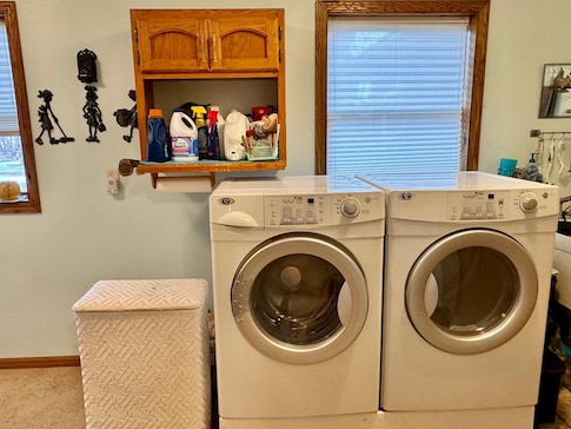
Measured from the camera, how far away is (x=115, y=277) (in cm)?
242

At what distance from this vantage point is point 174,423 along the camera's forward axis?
5.88ft

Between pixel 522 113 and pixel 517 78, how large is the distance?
0.19 meters

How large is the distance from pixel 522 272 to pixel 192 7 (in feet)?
6.40

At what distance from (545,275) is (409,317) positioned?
56 cm

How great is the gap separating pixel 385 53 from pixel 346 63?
0.22 m

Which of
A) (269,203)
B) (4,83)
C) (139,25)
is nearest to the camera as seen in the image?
(269,203)

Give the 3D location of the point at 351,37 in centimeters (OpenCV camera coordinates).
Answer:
(36, -96, 233)

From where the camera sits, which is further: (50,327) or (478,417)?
(50,327)

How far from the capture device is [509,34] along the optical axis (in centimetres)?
232

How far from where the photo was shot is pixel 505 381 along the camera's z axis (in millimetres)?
1765

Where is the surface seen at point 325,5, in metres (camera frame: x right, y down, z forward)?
(0.20, -1.07, 2.20)

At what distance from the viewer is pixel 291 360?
166 centimetres

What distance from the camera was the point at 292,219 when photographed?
1576mm

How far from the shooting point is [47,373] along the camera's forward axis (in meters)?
2.43

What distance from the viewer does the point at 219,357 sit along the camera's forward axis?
168cm

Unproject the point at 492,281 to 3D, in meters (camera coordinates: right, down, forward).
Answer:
(0.85, 0.27, 1.77)

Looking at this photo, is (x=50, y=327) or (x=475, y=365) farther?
(x=50, y=327)

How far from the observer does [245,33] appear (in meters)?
1.93

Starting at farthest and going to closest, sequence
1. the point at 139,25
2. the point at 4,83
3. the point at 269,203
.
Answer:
the point at 4,83 → the point at 139,25 → the point at 269,203

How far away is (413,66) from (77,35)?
180 cm

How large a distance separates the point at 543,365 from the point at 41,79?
2759 millimetres

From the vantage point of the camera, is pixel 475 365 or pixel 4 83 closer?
pixel 475 365
